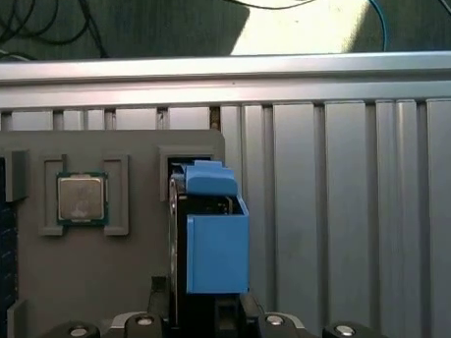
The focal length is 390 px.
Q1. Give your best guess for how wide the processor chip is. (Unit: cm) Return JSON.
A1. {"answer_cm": 3.3}

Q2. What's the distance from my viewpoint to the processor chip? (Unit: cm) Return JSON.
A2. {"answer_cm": 27.7}

